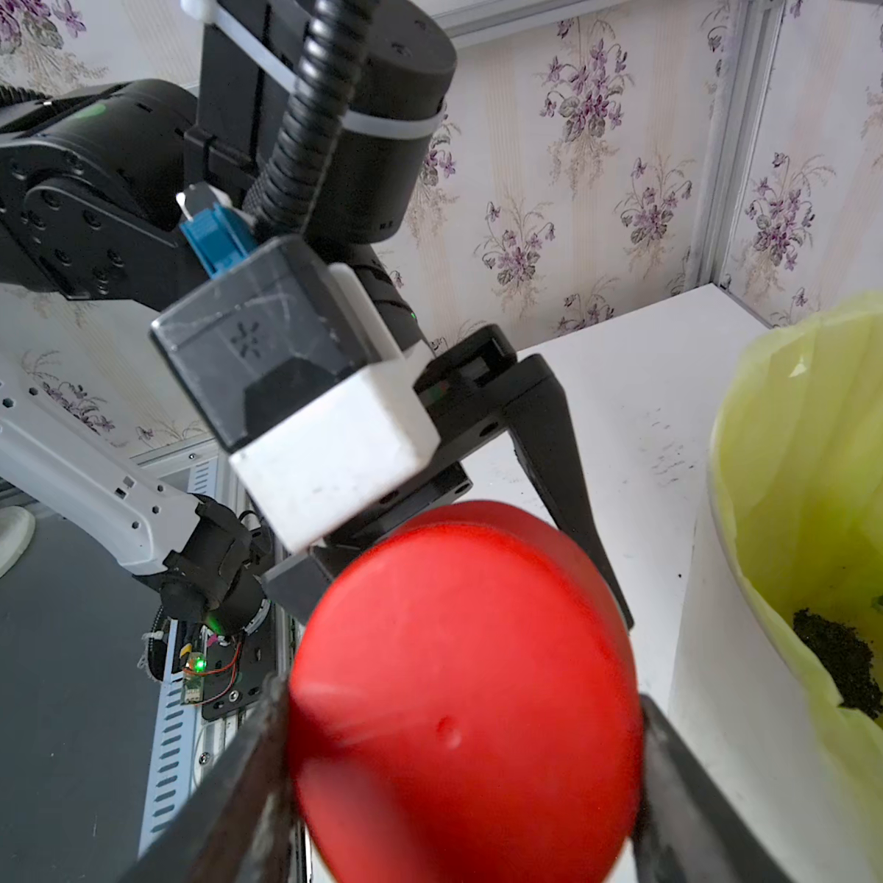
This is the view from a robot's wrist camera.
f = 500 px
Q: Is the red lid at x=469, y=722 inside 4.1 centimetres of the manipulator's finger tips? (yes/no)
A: Yes
